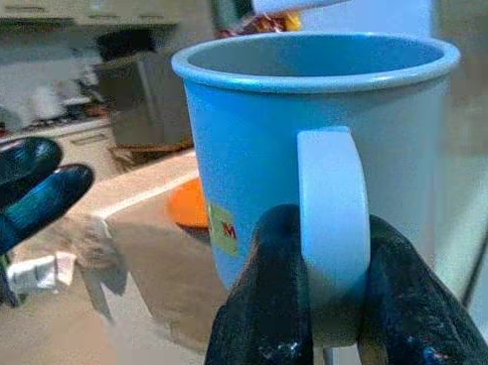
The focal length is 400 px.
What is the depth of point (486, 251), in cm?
37.1
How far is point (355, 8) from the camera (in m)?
0.23
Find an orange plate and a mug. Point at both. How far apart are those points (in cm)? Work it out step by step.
Orange plate: pixel (182, 215), depth ≈ 55.4 cm
Mug: pixel (321, 122), depth ≈ 9.3 cm
Gap across the image ≈ 16.2 cm
Depth gap = 55.4 - 9.3 = 46.1 cm
Total distance = √(gap across the image² + depth gap²) = √(16.2² + 46.1²) = 48.9 cm
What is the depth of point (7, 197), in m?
0.18
